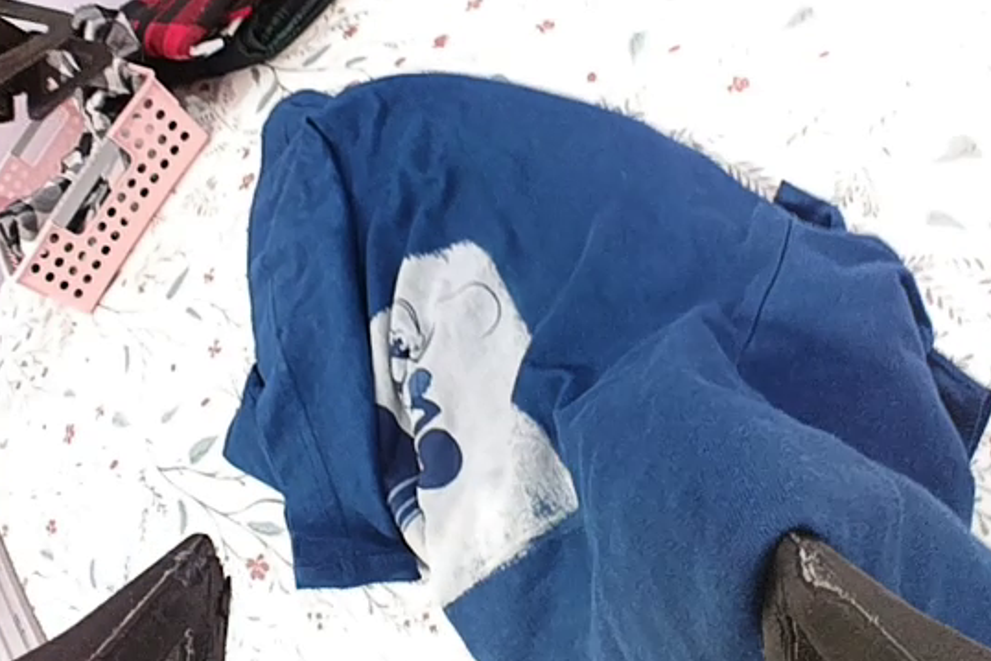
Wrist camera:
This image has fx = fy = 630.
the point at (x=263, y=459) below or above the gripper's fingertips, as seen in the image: Above.
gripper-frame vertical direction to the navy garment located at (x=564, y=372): Down.
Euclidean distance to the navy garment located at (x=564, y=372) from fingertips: 132mm.
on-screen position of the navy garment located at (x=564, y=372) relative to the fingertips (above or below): Above.
